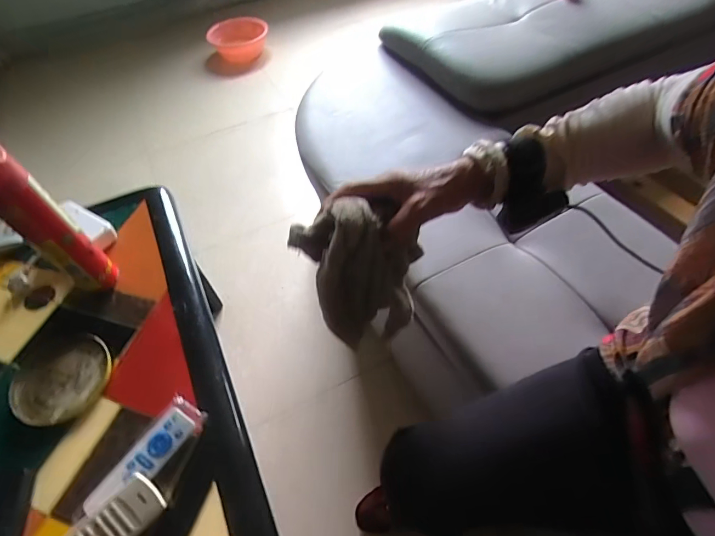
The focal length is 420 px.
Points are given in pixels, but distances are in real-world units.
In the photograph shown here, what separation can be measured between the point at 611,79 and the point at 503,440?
1131 mm

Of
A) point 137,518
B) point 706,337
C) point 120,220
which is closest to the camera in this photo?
point 706,337

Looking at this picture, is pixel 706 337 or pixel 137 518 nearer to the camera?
pixel 706 337

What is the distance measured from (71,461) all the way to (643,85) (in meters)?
0.829

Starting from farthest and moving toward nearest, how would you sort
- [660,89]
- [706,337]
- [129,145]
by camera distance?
[129,145] > [660,89] > [706,337]

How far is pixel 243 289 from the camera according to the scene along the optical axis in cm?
124.6

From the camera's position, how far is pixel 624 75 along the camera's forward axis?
1192 millimetres

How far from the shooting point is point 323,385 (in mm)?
1043

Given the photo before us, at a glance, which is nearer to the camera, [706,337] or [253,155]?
[706,337]

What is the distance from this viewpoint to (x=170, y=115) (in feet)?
5.479

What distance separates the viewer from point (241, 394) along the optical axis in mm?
1002

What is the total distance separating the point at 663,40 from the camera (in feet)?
3.902

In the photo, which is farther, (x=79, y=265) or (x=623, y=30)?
(x=623, y=30)

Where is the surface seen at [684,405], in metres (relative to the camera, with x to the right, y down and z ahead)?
(0.239, 0.101, 0.304)

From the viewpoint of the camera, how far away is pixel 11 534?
0.509 m

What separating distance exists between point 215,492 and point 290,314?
668mm

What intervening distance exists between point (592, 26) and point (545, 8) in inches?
5.19

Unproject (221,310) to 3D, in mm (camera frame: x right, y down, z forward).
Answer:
(-389, 122, 1194)

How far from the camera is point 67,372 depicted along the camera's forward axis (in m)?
0.636

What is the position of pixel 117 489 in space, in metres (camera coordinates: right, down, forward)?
(-0.298, 0.275, 0.517)

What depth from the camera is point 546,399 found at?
1.595ft

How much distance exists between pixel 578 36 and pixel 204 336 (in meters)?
1.170

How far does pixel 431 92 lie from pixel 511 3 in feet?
1.934
